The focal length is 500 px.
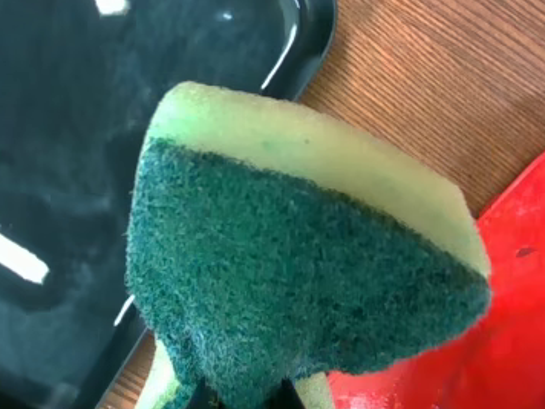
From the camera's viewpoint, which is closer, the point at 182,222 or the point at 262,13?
the point at 182,222

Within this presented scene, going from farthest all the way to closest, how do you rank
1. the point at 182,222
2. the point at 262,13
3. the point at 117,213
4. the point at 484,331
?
the point at 484,331 > the point at 117,213 > the point at 262,13 > the point at 182,222

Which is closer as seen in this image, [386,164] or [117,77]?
[386,164]

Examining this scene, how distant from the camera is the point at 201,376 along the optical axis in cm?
8.1

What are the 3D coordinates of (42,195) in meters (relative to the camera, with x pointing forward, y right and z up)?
(0.227, -0.108, 0.004)

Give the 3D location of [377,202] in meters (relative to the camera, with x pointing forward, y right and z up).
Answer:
(0.082, 0.017, 0.000)

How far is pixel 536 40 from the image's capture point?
0.726 feet

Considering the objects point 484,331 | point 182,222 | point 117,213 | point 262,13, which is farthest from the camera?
point 484,331

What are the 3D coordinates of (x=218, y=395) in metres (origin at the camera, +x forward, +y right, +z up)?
(0.078, -0.009, -0.031)

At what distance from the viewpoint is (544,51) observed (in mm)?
223

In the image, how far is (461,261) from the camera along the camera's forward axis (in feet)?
0.274

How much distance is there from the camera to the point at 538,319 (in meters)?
0.260

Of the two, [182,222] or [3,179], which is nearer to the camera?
[182,222]

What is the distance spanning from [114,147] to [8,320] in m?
0.110

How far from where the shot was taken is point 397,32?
21.8 centimetres

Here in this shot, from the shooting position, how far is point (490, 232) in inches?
9.59

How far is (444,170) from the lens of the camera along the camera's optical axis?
0.237 meters

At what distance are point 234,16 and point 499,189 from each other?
146 millimetres

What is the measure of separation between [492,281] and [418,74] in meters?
0.109

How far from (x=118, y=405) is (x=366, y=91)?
0.697 feet

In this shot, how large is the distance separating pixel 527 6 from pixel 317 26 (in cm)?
9.5

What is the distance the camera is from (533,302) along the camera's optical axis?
0.257 meters

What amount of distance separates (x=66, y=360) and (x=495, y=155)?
23.9 centimetres
